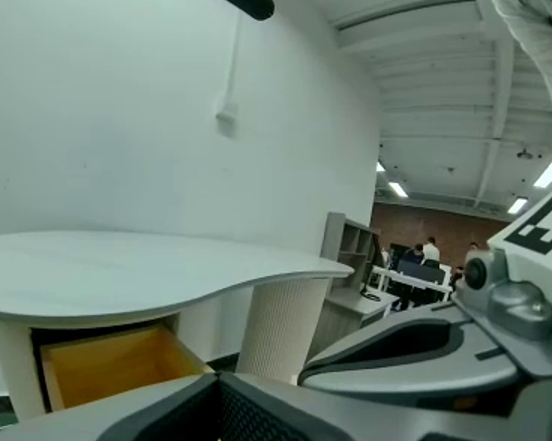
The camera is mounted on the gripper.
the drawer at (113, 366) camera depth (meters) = 0.3
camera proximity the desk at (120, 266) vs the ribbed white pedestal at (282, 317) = desk
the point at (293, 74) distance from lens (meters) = 1.3
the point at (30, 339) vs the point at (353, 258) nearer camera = point at (30, 339)
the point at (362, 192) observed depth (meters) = 2.2
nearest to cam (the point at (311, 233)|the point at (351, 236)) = point at (311, 233)
